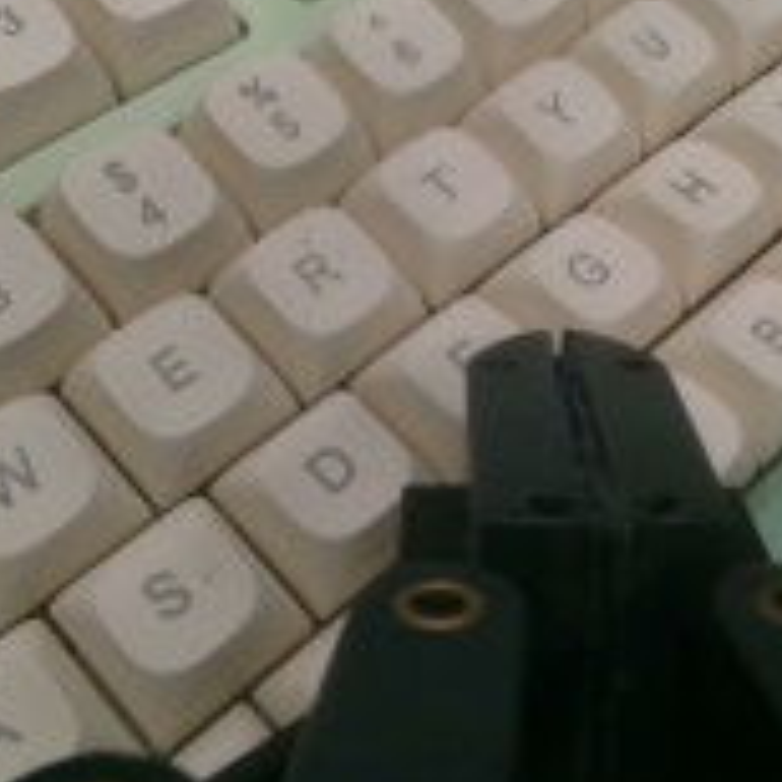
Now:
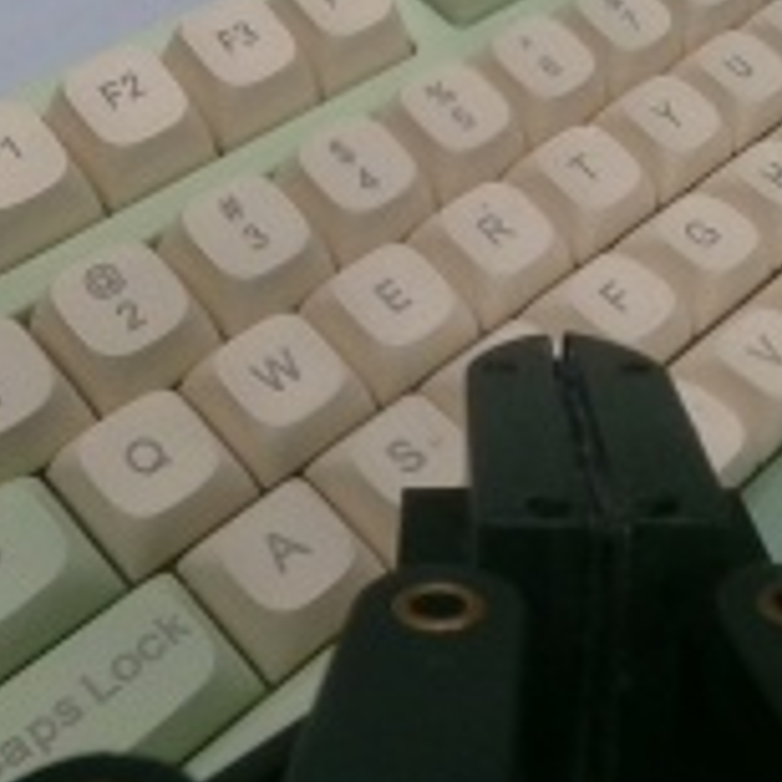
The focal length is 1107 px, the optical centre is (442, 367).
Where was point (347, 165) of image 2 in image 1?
[126, 194]
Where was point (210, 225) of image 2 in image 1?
out of view
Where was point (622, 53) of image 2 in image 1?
[503, 31]
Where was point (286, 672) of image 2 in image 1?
out of view
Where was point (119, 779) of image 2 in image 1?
on the gripper
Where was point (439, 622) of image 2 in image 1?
on the gripper
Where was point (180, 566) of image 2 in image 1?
out of view
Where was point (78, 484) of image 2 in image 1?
out of view
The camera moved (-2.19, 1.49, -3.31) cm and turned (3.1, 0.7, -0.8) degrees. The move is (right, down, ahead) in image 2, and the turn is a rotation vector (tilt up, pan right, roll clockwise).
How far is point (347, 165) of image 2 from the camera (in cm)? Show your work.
Same point in image 1: (126, 194)
Lens distortion: small
Without the rotation = (126, 194) rotated by (-3.1, -0.7, 0.8) degrees = (116, 250)
Disparity in x = 116 - 347 = -231 px
Pixels from centre = 116 - 442 = -326 px
Depth = (focal length · move right - pixels from centre · move ahead) / disparity = (1107 · (-2.19) - (-326) · (-3.31)) / (-231) = (-2424.33 - 1079.06) / (-231) = -3503.39 / (-231) = 15.2 cm
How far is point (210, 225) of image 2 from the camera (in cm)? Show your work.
Same point in image 1: out of view, so can't triangulate
Depth ≈ 14.2 cm
